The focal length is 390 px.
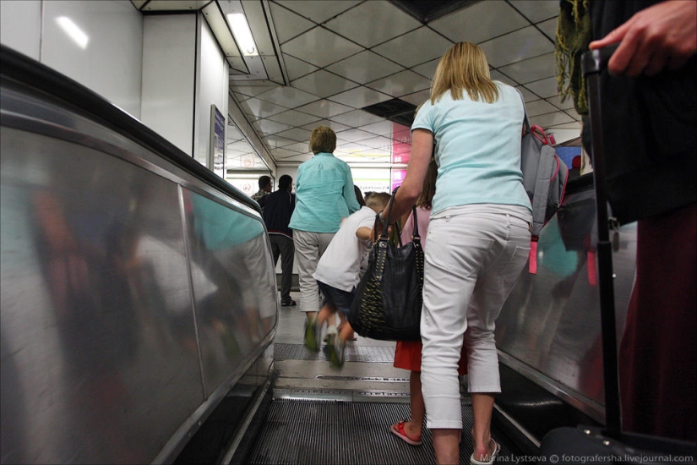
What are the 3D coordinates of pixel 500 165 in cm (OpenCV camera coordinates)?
(44, -19, 112)

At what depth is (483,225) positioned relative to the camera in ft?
3.47

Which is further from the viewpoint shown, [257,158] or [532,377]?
[257,158]

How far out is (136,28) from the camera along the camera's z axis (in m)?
3.58

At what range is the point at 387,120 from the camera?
268 inches

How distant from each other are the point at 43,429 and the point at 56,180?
1.09 feet

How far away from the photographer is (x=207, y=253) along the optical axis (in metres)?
1.16

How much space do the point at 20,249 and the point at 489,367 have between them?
4.02ft

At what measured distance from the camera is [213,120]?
431cm

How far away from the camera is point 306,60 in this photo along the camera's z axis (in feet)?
15.4

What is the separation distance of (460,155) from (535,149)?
1.13 ft

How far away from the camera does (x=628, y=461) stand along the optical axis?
46 centimetres

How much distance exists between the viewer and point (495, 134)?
114cm

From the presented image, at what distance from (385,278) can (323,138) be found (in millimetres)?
1820

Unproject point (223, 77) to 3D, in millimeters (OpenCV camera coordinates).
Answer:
(-1516, -1879, 4688)

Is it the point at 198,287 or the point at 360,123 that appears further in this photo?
the point at 360,123

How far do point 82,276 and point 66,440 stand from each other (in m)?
0.22

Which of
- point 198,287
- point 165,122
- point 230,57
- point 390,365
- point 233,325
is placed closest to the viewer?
point 198,287

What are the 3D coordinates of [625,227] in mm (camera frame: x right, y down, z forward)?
(860, -17, 1200)

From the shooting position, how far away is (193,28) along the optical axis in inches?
148

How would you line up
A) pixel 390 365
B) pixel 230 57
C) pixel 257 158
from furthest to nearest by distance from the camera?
pixel 257 158 > pixel 230 57 > pixel 390 365

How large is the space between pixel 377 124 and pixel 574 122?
3.42 m

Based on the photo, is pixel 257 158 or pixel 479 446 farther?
pixel 257 158
